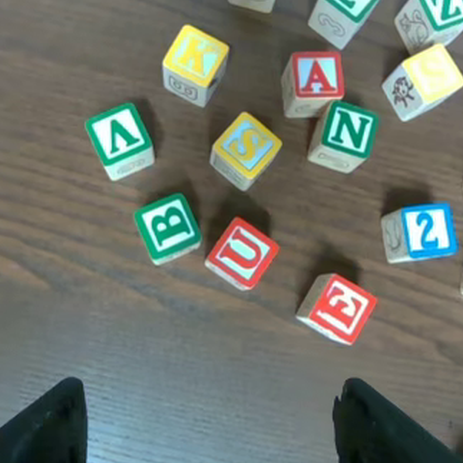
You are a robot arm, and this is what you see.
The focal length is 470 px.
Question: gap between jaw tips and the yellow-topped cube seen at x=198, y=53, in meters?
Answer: Distance is 0.226 m.

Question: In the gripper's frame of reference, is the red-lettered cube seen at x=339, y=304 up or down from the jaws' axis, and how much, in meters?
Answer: In gripper coordinates, the vertical correction needed to align with the red-lettered cube seen at x=339, y=304 is 0.072 m down.

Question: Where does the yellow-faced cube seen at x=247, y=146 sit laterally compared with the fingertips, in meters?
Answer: Approximately 0.023 m to the right.

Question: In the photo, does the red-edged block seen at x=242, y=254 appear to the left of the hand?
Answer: No.

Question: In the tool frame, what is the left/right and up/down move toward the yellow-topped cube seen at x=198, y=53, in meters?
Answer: Shift 0.005 m to the left and 0.051 m up.

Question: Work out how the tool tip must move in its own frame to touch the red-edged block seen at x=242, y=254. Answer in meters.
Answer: The TCP reaches the red-edged block seen at x=242, y=254 after a tool-frame translation of 0.020 m to the right, 0.047 m down and 0.157 m forward.

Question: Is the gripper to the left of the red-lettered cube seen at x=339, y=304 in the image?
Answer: Yes.

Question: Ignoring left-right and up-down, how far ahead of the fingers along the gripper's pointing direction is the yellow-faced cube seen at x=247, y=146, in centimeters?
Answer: Close to 19.1 cm.

